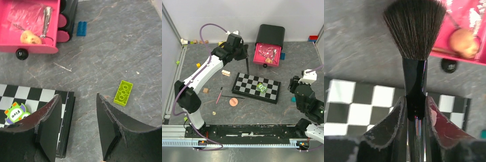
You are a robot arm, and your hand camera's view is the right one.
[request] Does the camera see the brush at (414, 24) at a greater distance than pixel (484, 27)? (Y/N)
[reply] N
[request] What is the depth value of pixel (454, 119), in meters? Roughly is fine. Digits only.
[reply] 0.42
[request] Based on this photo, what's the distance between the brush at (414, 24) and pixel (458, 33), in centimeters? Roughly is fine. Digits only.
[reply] 21
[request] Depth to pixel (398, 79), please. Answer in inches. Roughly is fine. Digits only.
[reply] 16
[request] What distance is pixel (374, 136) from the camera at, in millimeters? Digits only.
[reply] 76
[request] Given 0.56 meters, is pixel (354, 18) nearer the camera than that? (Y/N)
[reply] Y
